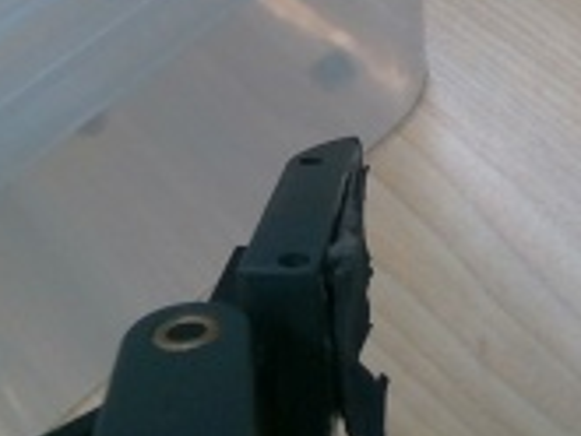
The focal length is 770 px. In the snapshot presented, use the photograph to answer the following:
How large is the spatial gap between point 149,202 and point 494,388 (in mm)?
96

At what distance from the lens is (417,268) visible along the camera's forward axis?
0.201m

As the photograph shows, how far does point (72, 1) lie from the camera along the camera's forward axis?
114 millimetres

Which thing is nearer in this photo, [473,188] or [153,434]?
[153,434]

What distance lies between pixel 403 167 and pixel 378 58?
1.35 inches

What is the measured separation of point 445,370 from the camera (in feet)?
0.621

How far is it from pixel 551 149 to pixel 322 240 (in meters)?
0.145

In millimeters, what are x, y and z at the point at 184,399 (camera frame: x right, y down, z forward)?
(-8, 14, 65)

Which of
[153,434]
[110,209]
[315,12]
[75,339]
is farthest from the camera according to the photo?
[75,339]

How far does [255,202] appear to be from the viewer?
0.714 feet

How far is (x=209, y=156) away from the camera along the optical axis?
0.642 feet

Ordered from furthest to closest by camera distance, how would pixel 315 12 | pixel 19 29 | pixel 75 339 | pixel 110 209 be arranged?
pixel 75 339 > pixel 110 209 > pixel 315 12 > pixel 19 29

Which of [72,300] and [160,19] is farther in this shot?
[72,300]

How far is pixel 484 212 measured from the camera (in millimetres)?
203

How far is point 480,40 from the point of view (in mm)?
224

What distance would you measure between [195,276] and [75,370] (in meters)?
0.037

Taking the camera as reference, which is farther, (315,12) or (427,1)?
(427,1)

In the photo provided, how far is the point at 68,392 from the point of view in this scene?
20.9cm

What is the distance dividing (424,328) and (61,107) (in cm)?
10.8

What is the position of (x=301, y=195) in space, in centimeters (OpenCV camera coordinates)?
(0.2, -0.3, 9.1)

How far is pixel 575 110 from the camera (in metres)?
0.208

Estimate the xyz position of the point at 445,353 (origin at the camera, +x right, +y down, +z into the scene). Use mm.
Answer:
(39, 34, 191)

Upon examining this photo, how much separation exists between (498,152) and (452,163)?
0.013 metres
